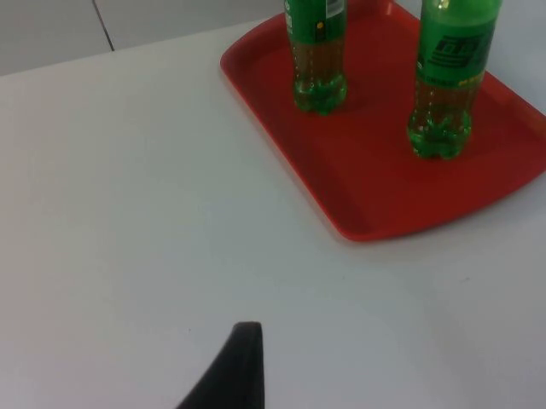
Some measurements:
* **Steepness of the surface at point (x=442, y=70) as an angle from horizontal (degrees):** 88 deg
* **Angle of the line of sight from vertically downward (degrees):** 40 deg
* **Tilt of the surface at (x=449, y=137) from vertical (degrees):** 11 deg
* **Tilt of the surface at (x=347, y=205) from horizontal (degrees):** 9 deg
